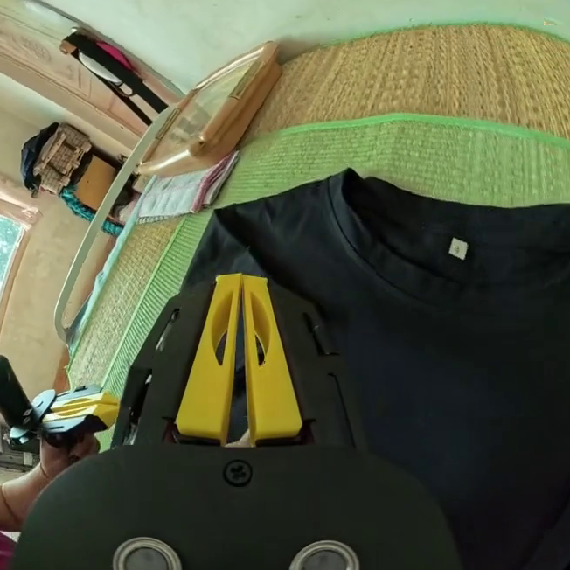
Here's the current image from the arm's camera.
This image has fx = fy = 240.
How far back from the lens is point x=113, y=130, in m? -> The distance from the camera to point x=113, y=130 is 1.407 m.
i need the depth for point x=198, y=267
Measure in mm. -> The z-distance from the camera to point x=198, y=267 is 358 mm.
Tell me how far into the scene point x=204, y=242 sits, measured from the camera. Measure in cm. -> In this image, the depth of point x=204, y=242 is roughly 36.7 cm.
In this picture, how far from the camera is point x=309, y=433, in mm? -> Relative to the camera, point x=309, y=433 sits at a depth of 61 mm.
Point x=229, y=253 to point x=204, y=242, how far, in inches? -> Point x=229, y=253 and point x=204, y=242 sit about 2.7 in from each other.
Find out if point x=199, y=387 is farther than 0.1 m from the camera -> no
